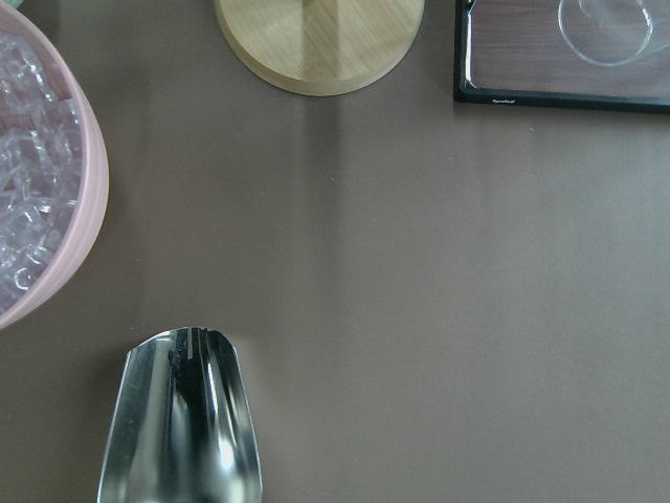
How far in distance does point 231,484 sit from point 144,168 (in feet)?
0.715

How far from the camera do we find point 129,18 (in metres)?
0.347

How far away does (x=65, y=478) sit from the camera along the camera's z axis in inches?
12.54

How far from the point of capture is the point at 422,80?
349 mm

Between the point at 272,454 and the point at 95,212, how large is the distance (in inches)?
7.50

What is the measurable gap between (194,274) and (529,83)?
27.1 centimetres

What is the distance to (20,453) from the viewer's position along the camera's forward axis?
32.0cm

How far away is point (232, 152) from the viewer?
341mm

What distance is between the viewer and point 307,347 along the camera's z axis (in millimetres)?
331

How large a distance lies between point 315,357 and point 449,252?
4.66 inches

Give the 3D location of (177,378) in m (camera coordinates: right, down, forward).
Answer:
(-0.102, 0.083, 0.311)

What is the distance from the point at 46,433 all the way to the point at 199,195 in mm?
188

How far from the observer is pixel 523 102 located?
34.4 cm

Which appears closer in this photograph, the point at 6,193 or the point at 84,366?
the point at 6,193

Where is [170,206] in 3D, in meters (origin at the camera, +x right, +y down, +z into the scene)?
(-0.116, -0.030, 0.337)

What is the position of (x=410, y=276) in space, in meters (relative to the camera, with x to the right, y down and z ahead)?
(0.052, 0.018, 0.337)

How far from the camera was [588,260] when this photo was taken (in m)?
0.341

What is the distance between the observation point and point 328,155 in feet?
1.124

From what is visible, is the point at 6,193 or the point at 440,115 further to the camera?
the point at 440,115

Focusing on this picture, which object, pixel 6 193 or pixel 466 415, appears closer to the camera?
pixel 6 193

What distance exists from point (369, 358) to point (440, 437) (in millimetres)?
71
